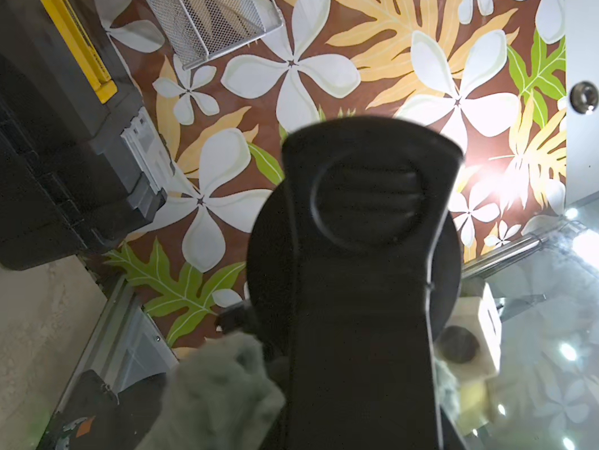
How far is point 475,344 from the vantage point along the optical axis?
17.3cm

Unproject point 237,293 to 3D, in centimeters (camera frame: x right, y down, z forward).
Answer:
(-11.5, 12.5, 79.8)

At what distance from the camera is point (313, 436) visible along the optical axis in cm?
7.3

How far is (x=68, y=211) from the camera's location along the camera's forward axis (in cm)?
48.5

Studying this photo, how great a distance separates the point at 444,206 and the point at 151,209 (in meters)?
0.494

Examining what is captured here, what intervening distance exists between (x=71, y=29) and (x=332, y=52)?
1.154 ft

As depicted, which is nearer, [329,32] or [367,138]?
[367,138]

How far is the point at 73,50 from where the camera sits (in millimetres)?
454

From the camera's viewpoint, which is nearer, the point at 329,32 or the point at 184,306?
the point at 329,32

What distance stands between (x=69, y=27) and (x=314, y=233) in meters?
0.500

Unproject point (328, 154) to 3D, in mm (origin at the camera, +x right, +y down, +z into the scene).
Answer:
(6, -14, 78)

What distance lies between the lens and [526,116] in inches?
27.95

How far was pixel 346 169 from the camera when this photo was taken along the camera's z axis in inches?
3.09

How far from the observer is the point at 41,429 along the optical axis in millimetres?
493

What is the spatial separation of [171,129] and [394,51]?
394 millimetres

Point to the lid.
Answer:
(592, 228)

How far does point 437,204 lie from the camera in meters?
0.077

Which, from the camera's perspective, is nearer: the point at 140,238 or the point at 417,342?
the point at 417,342
